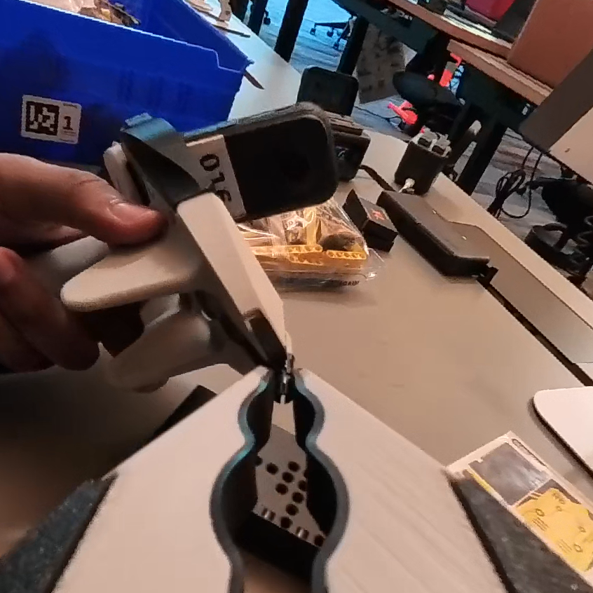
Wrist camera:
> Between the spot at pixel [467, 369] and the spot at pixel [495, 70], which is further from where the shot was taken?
The spot at pixel [495, 70]
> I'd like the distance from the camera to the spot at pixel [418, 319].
47.7 centimetres
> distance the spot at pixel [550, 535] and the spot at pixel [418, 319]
21.2 centimetres
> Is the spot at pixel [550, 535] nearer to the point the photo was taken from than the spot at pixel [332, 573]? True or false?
False
